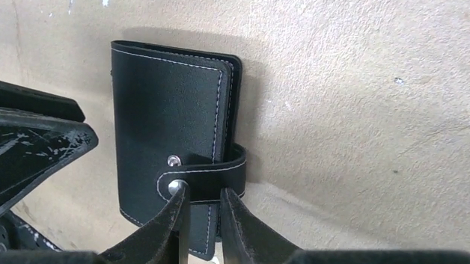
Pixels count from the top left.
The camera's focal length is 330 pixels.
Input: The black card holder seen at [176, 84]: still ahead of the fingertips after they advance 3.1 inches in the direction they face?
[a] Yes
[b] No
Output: b
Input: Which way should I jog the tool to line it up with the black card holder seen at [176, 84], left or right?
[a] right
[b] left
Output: b
